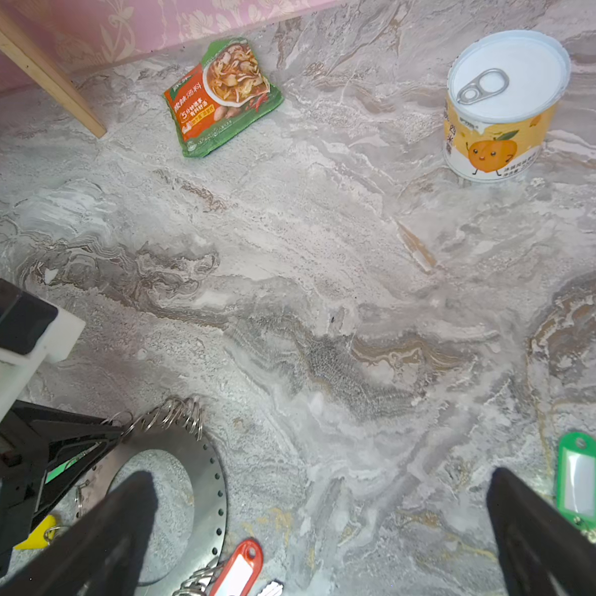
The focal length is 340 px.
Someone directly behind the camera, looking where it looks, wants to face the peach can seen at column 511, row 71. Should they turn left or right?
right
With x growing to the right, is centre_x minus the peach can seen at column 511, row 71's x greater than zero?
no
